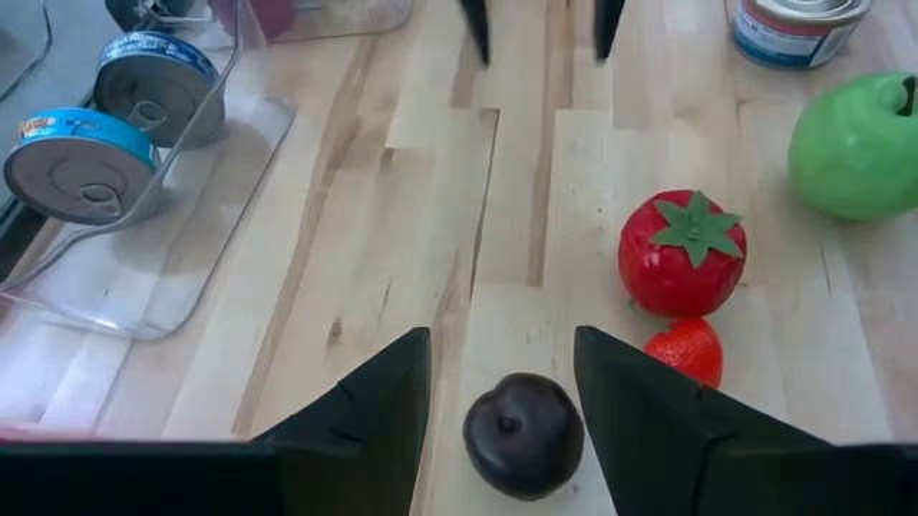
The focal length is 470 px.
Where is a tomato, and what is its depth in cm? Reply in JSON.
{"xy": [683, 238], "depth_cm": 23.1}
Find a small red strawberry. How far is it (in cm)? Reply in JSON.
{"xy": [686, 349], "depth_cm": 23.4}
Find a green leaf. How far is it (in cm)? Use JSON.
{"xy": [670, 209], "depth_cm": 24.0}
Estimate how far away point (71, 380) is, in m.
0.304
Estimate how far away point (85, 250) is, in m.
0.357
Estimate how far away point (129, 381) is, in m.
0.298
